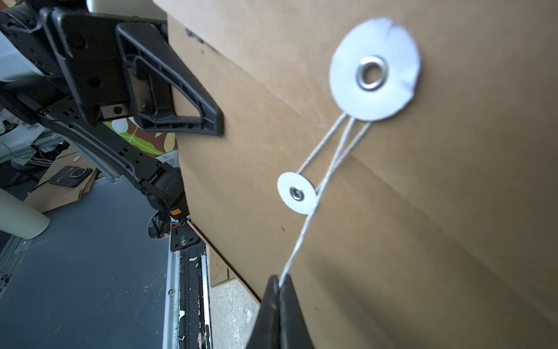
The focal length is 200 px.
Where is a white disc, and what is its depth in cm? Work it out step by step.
Position in the image: (378, 45)
Endpoints: (332, 58), (416, 79)
Size in pixels = √((416 - 332)² + (79 - 58)²) = 87 px
Actual size ≈ 2.3 cm
Distance = focal length × actual size / size in pixels = 200 × 2.3 / 87 = 5.3 cm
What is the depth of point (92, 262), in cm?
48.5
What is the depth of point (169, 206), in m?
0.457
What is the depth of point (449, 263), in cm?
6.6
